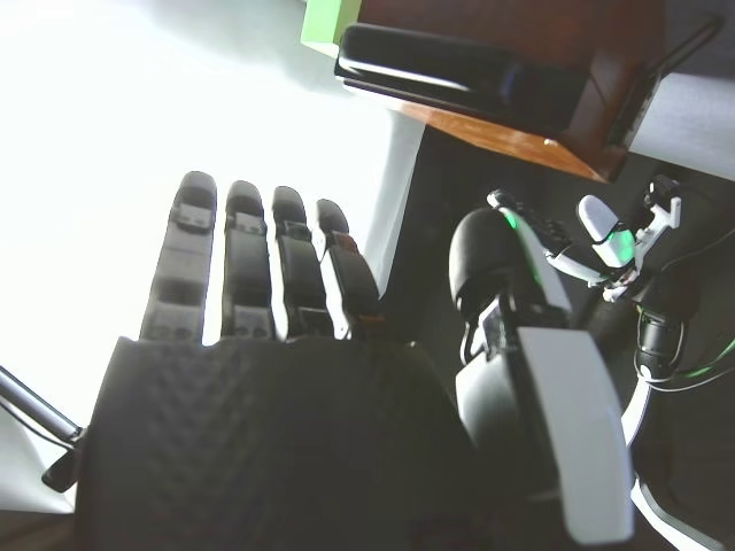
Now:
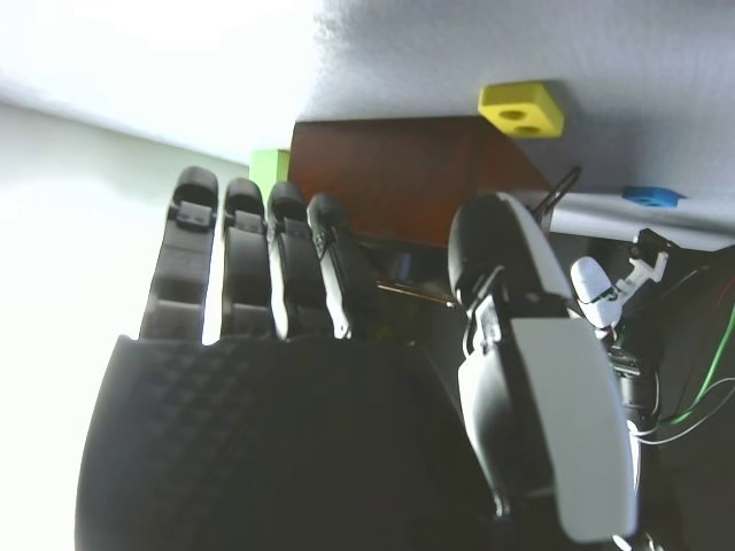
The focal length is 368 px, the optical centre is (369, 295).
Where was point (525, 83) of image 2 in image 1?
out of view
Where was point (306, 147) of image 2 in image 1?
out of view
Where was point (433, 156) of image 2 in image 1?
out of view
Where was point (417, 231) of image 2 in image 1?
[524, 41]
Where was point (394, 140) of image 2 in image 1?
out of view
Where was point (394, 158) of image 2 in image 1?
out of view
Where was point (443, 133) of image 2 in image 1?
out of view
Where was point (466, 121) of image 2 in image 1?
out of view
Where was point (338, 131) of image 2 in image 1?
out of view
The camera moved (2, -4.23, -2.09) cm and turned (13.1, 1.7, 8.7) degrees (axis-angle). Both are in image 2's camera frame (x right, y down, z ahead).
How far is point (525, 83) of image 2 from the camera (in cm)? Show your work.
Match in image 1: out of view, so can't triangulate
Estimated depth: about 12.7 cm
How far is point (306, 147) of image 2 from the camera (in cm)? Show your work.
Match in image 1: out of view, so can't triangulate
Estimated depth: about 22.6 cm
